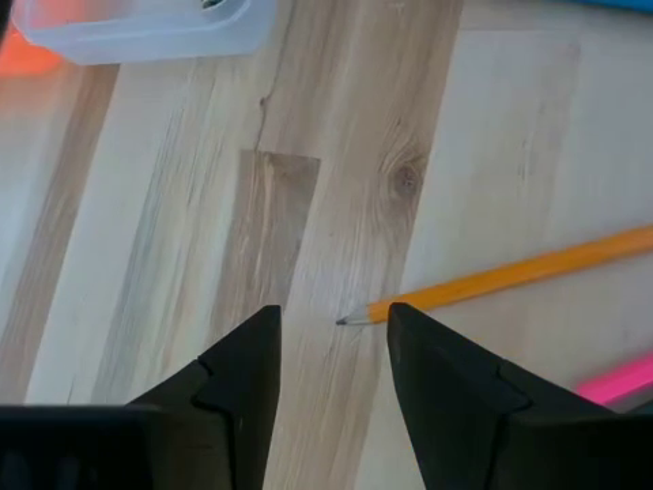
Euclidean distance the orange pencil at pixel (540, 267) to the spot at (638, 91) - 6.8 centimetres
viewer distance to the orange pencil at pixel (540, 267) - 15.3 centimetres
the spot at (94, 138) vs the spot at (384, 358) nearer - the spot at (384, 358)
true distance the spot at (67, 232) to the spot at (282, 399) - 15.1 centimetres
the spot at (94, 138) / the spot at (367, 78) distance - 15.3 centimetres
depth at the spot at (67, 232) - 23.1 centimetres
